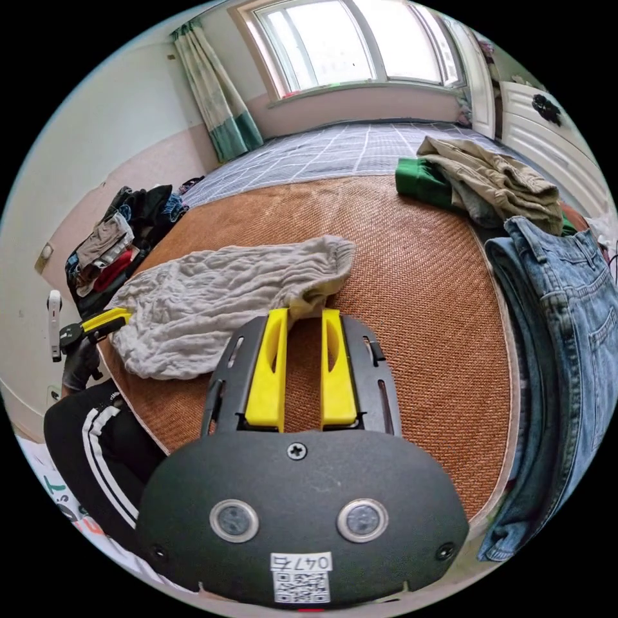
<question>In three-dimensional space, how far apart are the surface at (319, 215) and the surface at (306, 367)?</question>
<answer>~0.277 m.</answer>
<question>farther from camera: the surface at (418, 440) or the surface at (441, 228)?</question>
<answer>The surface at (441, 228).</answer>
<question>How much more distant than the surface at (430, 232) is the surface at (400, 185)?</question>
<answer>~0.043 m.</answer>
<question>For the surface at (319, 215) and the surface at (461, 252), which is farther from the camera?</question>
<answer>The surface at (319, 215).</answer>
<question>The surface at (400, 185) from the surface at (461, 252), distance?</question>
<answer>~0.175 m.</answer>
